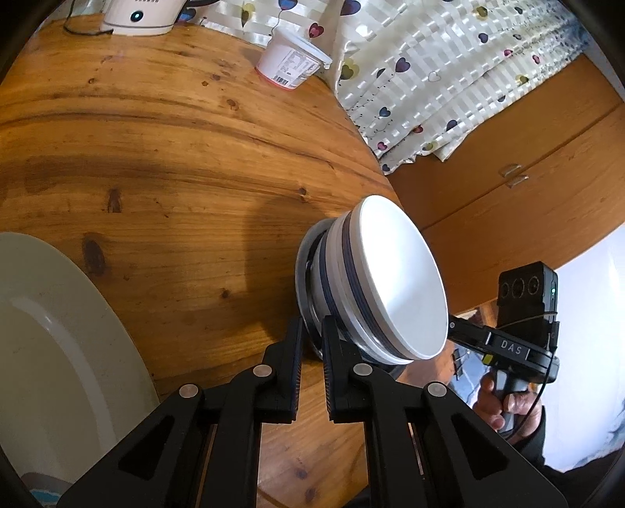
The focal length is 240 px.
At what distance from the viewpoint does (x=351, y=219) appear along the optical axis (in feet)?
0.42

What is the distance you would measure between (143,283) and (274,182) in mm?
147

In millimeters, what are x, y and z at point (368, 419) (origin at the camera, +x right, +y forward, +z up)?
(19, 65, -52)

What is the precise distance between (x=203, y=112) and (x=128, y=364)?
22.8 centimetres

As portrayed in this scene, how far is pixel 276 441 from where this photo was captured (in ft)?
0.39

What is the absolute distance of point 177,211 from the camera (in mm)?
140

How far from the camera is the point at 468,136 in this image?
0.76m

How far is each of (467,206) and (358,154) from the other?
2.328 ft

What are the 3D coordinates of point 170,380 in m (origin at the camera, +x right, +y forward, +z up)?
(-0.073, 0.099, -0.062)

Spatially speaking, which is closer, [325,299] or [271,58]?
[325,299]

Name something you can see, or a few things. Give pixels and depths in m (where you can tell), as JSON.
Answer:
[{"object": "large cream plate", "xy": [59, 352]}, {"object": "white yoghurt tub", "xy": [291, 63], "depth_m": 0.282}, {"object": "wooden cabinet", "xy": [508, 176], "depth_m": 0.671}, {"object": "small grey plate", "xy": [306, 290], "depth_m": 0.137}, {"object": "round wooden table", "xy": [164, 156], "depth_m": 0.145}, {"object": "heart-print curtain", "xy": [449, 70]}]

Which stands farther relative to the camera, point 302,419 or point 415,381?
point 415,381

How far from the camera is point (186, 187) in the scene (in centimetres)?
15.0

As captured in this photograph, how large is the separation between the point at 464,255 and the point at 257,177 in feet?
3.11

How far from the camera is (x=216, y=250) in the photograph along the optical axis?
15.0cm

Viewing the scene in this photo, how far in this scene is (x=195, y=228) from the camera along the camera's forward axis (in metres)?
0.14

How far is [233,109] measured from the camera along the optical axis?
0.22 meters

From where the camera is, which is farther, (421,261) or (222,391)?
(421,261)
